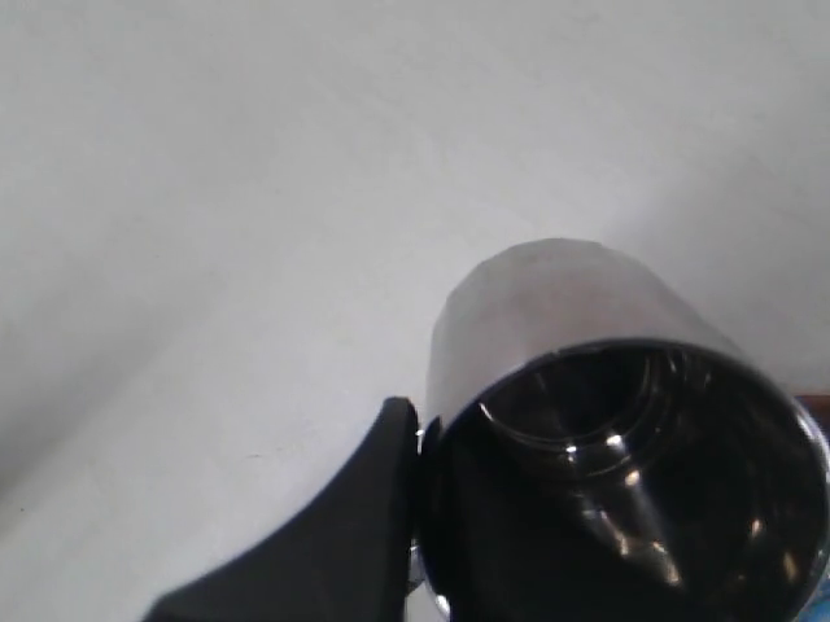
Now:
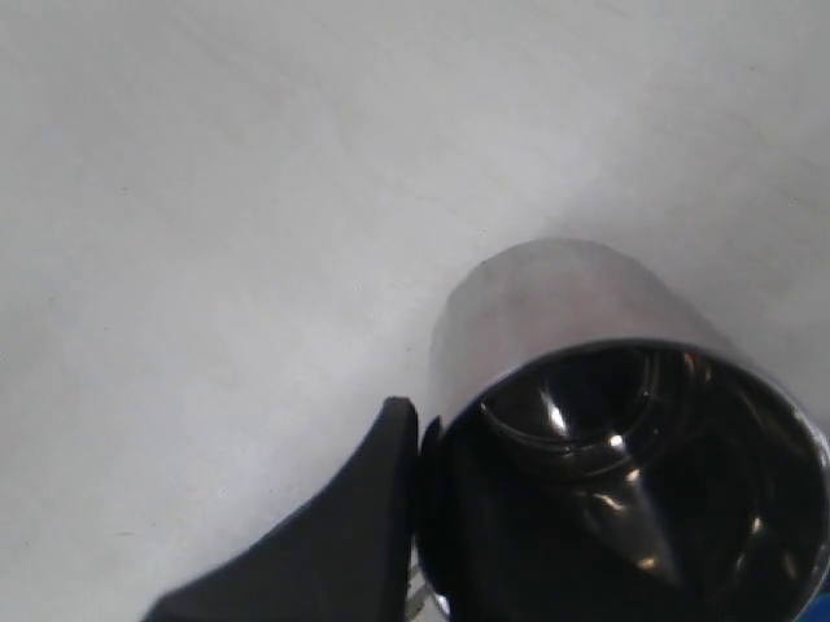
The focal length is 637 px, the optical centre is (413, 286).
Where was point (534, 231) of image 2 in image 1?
[583, 230]
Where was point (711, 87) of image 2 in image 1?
[722, 126]
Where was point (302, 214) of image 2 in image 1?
[403, 212]
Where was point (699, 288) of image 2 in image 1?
[710, 277]
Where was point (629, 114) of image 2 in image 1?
[658, 145]
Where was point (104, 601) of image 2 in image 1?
[231, 507]
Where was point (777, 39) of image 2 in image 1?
[773, 92]
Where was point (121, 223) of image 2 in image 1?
[264, 215]
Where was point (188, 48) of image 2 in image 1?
[323, 86]
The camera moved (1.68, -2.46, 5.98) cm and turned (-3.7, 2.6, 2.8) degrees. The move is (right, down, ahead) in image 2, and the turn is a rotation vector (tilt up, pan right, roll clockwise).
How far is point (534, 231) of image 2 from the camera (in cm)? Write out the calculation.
Same point in image 1: (583, 230)
Lens distortion: small
Without the rotation = (583, 230) rotated by (3.7, -2.6, -2.8) degrees = (550, 182)
Disparity in y = 182 - 231 = -49 px
Pixels from centre = 182 - 286 = -104 px
Depth = (focal length * move down - pixels from centre * move ahead) / disparity = (637 * (-2.46) - (-104) * 5.98) / (-49) = (-1567.02 - (-621.92)) / (-49) = -945.1 / (-49) = 19.3 cm
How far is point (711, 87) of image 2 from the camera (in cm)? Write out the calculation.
Same point in image 1: (722, 126)
Lens distortion: small
Without the rotation = (722, 126) rotated by (3.7, -2.6, -2.8) degrees = (683, 71)
Disparity in x = 683 - 711 = -28 px
Pixels from centre = 683 - 413 = 270 px
Depth = (focal length * move right - pixels from centre * move ahead) / disparity = (637 * 1.68 - 270 * 5.98) / (-28) = (1070.16 - 1614.6) / (-28) = -544.44 / (-28) = 19.4 cm
